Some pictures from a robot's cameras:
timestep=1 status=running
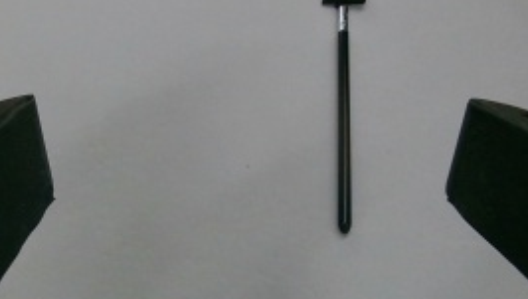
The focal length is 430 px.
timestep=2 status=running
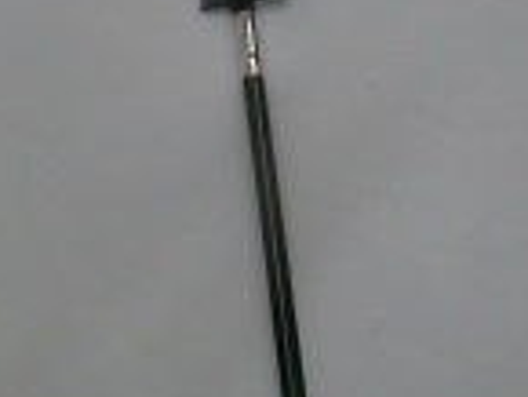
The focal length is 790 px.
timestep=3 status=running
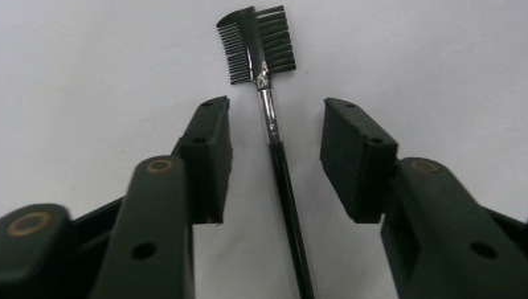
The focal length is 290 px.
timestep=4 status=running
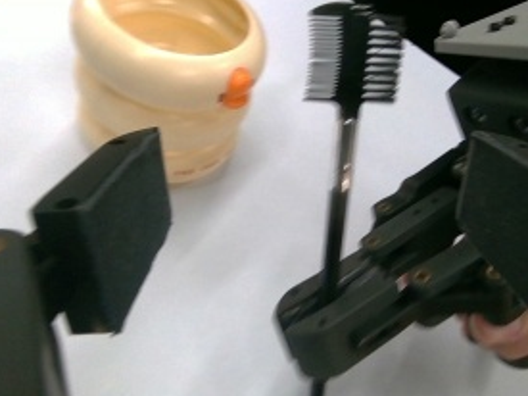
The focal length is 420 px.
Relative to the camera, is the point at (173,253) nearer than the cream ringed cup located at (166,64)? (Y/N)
N.

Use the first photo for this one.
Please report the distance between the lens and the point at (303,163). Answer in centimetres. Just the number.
20.4

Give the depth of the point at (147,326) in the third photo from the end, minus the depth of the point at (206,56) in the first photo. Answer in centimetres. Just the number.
-3.6

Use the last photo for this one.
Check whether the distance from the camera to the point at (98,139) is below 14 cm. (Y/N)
N.

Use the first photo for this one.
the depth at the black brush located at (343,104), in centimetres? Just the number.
21.9

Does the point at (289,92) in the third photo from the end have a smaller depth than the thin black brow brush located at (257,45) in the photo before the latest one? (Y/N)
N.

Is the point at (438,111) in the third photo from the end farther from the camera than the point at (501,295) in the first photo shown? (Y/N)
Y.

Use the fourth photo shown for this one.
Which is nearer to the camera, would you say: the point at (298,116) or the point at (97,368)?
point at (97,368)

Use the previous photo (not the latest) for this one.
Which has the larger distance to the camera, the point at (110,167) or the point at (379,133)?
point at (110,167)

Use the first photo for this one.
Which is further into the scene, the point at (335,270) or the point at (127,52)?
point at (127,52)

